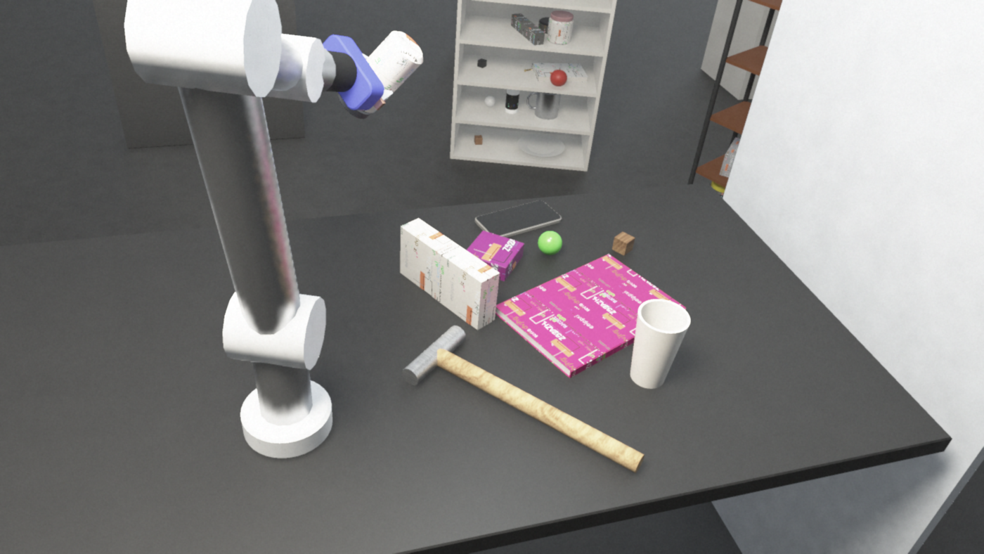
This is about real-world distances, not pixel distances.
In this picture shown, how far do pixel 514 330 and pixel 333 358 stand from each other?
0.264m

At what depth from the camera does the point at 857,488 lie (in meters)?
1.293

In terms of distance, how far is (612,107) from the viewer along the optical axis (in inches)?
134.21

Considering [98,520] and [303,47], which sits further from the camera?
[303,47]

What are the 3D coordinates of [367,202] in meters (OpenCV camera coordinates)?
(-0.429, -0.257, 2.648)

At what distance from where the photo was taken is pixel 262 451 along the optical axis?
90.9 cm

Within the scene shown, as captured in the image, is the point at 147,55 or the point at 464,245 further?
the point at 464,245

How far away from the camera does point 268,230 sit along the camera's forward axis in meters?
0.718

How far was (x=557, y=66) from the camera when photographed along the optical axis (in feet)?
9.422

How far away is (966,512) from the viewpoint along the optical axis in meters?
1.792

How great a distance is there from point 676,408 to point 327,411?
1.500 feet

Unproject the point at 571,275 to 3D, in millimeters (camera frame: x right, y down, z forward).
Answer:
(127, -2, 1225)

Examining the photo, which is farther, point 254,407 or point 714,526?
point 714,526

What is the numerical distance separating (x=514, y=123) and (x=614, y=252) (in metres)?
1.629

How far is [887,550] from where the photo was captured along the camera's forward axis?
1242 millimetres

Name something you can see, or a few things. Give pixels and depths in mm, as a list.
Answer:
- cup (656,342): 996 mm
- hammer (516,398): 993 mm

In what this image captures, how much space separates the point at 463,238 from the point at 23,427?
687 millimetres

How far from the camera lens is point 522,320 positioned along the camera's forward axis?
113.0 centimetres
